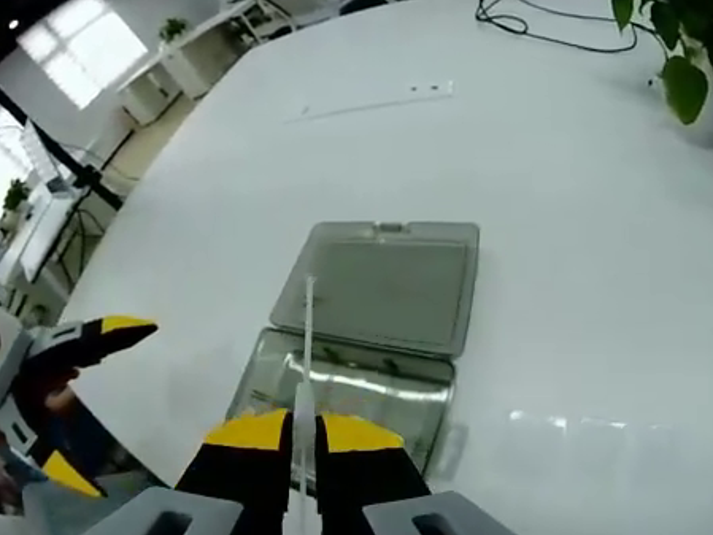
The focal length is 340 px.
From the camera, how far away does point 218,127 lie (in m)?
0.670

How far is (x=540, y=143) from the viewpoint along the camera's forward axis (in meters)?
0.327

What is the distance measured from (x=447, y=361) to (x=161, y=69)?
5.015m

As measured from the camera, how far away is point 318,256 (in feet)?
1.054

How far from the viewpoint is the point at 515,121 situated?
0.358 metres

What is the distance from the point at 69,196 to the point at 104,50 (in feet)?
15.941

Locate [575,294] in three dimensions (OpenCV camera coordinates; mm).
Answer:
(186, 23, 238)

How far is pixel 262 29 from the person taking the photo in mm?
3161

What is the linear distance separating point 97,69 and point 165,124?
1769 mm

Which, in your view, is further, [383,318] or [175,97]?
[175,97]

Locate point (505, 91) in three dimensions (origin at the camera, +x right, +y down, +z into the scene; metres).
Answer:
(0.220, -0.242, 0.394)

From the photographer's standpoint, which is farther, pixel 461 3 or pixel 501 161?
pixel 461 3

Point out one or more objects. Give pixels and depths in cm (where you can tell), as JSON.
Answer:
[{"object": "divider", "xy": [307, 351]}, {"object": "box", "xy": [351, 380], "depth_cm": 27.1}]

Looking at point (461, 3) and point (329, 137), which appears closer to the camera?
point (329, 137)

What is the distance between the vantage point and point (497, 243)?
11.39 inches

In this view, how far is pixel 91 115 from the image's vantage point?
3253 mm

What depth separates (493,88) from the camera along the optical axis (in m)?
0.407

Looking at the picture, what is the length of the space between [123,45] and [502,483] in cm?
589.0
